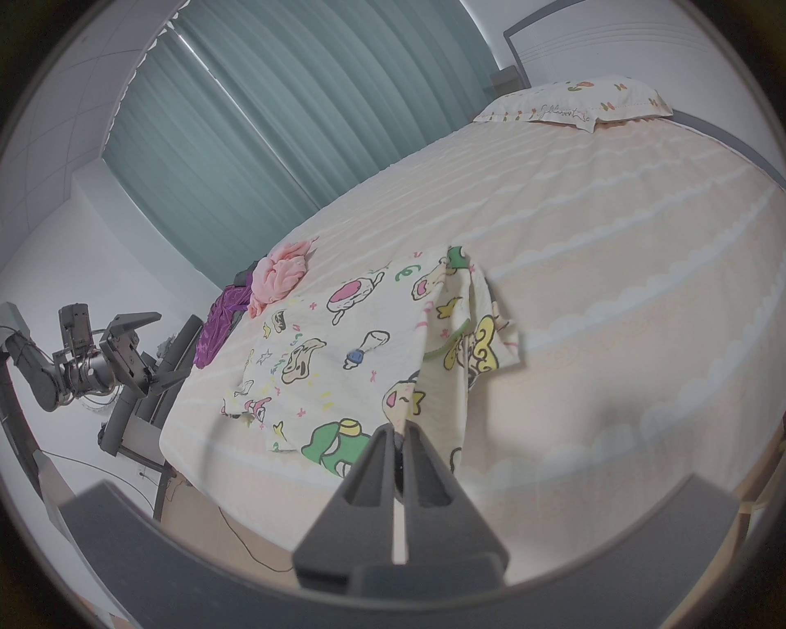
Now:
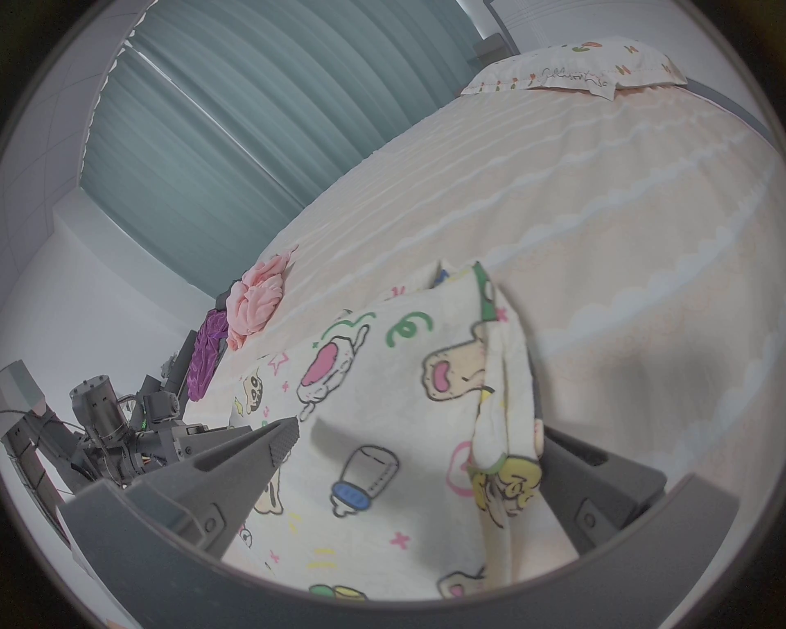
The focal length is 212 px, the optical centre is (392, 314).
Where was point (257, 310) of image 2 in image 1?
[284, 279]
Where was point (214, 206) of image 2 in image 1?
[234, 197]
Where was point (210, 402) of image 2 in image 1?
[220, 363]
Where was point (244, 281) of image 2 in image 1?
[271, 258]
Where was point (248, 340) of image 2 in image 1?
[269, 307]
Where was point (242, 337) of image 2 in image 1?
[263, 305]
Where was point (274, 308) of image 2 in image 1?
[299, 280]
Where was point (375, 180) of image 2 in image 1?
[393, 188]
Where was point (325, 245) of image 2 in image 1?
[348, 234]
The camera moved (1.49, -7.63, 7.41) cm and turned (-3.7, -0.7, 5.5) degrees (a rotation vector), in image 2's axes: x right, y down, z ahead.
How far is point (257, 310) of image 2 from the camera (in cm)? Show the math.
Same point in image 1: (284, 279)
Lens distortion: too large to triangulate
Depth ≈ 37.1 cm
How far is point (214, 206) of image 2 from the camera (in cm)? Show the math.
Same point in image 1: (234, 197)
Lens distortion: too large to triangulate
Depth ≈ 126.5 cm
